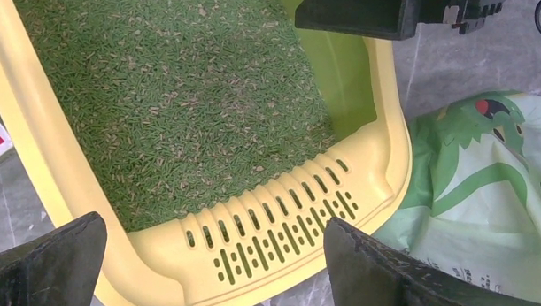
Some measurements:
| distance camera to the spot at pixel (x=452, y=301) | 2.8 inches. |
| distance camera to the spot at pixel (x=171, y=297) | 9.2 inches. |
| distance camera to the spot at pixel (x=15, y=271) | 3.2 inches. |
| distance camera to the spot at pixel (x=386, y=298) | 3.6 inches. |
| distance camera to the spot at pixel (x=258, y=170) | 14.1 inches. |
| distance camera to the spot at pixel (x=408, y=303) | 3.2 inches. |
